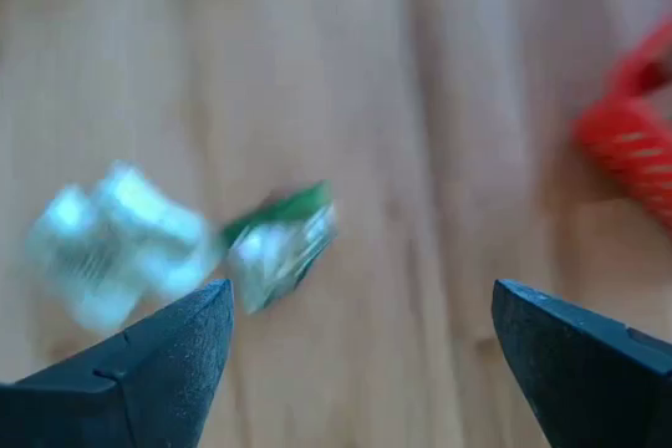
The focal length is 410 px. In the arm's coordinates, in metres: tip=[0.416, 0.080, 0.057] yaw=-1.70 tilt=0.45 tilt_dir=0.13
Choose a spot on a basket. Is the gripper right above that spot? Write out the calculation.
Basket: at (670, 176)
Spot straight below the gripper: (373, 280)
Error right in the picture ≈ 0.093 m
Error up in the picture ≈ 0.036 m
Picture right, in the arm's axes = (cos(yaw), sin(yaw)) = (cos(-1.70), sin(-1.70)) = (-0.129, -0.992)
Picture up, in the arm's axes = (-sin(yaw), cos(yaw)) = (0.992, -0.129)
Move = error right × picture right + error up × picture up = 0.093 × (-0.129, -0.992) + 0.036 × (0.992, -0.129) = (0.024, -0.097) m
Goal = tip + move = (0.416, 0.080) + (0.024, -0.097) = (0.440, -0.017) m
Length of the move = √(0.024² + (-0.097)²) = 0.100 m
Lined up (within 0.02 m)? 0.100 ≥ 0.02, so no
